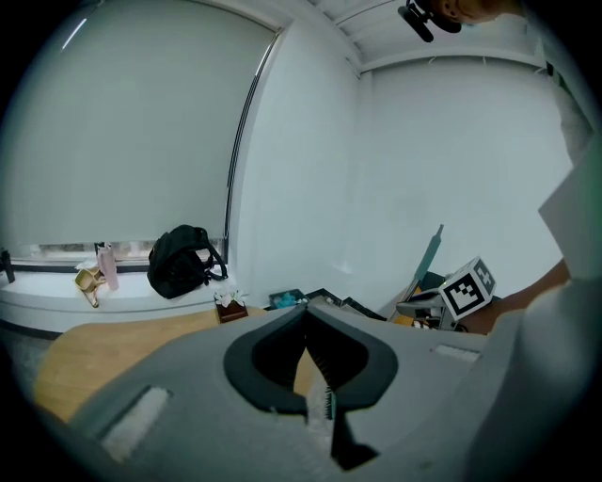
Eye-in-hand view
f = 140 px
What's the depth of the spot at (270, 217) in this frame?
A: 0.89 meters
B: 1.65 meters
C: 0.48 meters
A
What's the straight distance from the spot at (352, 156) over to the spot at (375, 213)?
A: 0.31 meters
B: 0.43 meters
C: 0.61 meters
C
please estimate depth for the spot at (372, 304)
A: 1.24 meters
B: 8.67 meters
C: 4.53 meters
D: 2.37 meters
A
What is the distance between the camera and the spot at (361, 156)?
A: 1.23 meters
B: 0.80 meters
A
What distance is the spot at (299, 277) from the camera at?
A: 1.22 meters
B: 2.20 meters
A
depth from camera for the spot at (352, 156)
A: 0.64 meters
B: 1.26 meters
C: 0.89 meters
B
